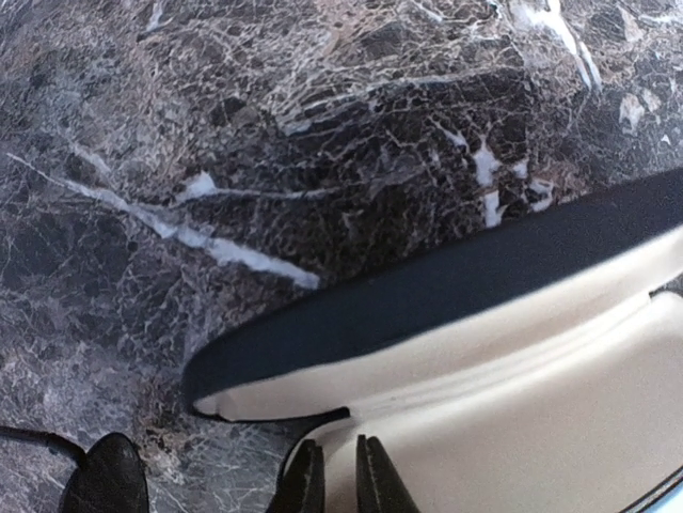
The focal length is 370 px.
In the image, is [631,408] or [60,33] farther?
[631,408]

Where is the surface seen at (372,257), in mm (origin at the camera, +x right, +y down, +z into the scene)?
(11, 0, 98)

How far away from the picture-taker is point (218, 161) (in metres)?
0.093

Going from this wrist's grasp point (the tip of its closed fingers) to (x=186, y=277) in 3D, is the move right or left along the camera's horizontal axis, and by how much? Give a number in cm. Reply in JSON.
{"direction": "left", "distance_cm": 4.4}

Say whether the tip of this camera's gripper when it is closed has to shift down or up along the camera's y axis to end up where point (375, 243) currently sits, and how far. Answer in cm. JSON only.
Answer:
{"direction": "up", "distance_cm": 5.8}

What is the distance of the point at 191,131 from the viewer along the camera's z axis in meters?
0.091

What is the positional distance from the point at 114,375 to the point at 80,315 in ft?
0.075

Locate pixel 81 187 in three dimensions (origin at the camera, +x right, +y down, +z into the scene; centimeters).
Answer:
(-7.6, -2.1, 9.2)

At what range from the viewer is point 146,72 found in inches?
3.43

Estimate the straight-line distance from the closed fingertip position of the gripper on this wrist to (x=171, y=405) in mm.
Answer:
57

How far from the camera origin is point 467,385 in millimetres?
95

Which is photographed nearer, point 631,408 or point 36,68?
point 36,68

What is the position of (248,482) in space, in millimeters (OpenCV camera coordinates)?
(-30, 80, 112)

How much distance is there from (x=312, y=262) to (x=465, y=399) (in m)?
0.060

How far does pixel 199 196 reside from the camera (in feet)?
0.309

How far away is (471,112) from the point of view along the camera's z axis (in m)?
0.092

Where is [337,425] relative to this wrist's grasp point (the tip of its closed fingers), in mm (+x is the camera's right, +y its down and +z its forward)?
(-1, -5, 7)

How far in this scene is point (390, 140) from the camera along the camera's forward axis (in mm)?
93

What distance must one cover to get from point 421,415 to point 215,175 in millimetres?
88

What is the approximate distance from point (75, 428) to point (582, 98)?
0.215 m

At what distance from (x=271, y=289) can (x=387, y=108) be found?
58 millimetres

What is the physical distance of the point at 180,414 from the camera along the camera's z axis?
0.348 feet

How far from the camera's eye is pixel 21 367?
10.3 cm

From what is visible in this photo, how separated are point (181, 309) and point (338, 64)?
81 millimetres
